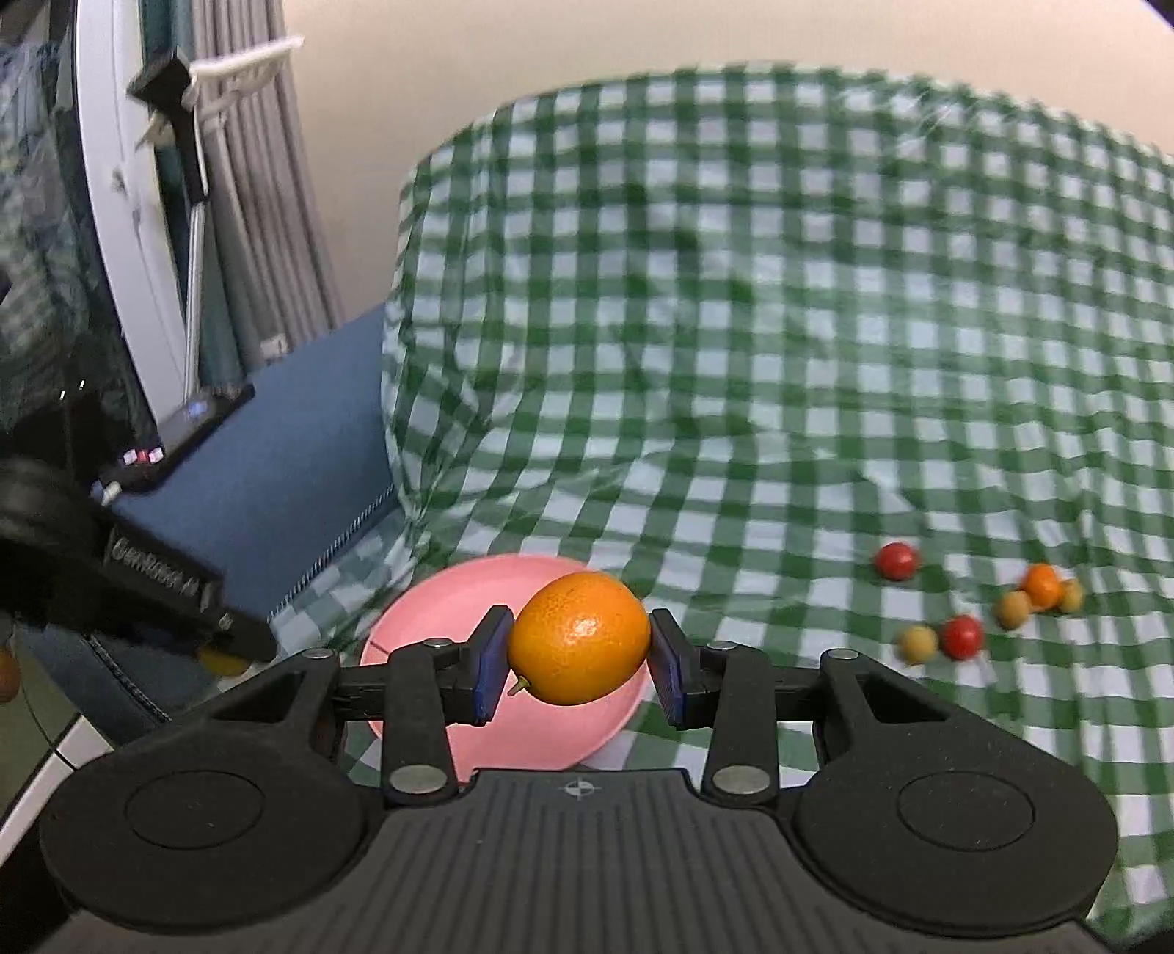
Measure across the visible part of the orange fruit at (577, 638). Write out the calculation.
Actual span ~ 3.4 cm
Edges: (509, 643), (650, 633)
Span in the image = sqrt((650 - 509)**2 + (643 - 633)**2) = 141 px
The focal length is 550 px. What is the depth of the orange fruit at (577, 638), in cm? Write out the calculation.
Depth = focal length * actual span / span in the image = 550 * 3.4 / 141 = 13.3 cm
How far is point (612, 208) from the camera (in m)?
0.59
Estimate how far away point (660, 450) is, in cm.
56.6
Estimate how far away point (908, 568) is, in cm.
37.4
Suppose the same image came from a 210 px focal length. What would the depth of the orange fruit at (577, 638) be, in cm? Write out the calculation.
Depth = focal length * actual span / span in the image = 210 * 3.4 / 141 = 5.1 cm
